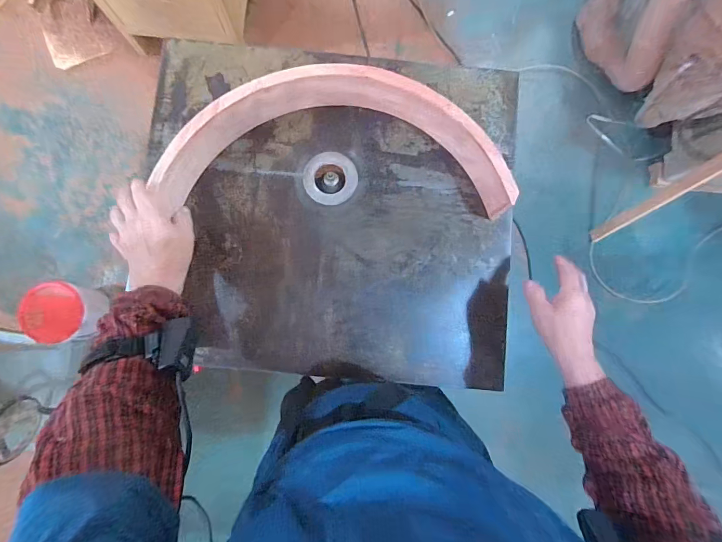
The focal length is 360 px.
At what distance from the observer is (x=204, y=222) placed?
1.997 feet

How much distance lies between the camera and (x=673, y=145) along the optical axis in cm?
138.5

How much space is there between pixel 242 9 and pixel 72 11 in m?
0.726

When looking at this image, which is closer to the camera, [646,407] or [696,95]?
[696,95]

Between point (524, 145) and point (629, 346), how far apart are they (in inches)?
39.98

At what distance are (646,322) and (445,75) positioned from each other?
59.41 inches

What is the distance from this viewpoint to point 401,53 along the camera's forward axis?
5.077 feet

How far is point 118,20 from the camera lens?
1264mm

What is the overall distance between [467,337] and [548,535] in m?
0.343

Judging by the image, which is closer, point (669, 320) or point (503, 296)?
point (503, 296)

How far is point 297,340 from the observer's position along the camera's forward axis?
0.594 metres

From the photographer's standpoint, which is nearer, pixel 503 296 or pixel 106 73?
pixel 503 296

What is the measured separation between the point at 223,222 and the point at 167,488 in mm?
402

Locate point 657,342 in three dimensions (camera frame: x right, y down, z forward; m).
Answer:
(1.292, 0.309, 1.561)

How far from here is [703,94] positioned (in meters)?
1.166

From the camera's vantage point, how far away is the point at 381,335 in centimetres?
59.7

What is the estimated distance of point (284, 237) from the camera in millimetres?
604

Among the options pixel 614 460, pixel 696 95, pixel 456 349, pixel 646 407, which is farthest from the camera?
pixel 646 407

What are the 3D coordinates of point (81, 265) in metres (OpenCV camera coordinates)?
(-1.080, -0.021, 1.378)

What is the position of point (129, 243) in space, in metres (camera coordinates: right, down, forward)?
(-0.310, -0.037, 0.477)

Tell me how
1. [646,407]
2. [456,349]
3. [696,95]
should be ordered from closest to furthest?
1. [456,349]
2. [696,95]
3. [646,407]

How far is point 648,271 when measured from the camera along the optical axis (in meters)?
1.468
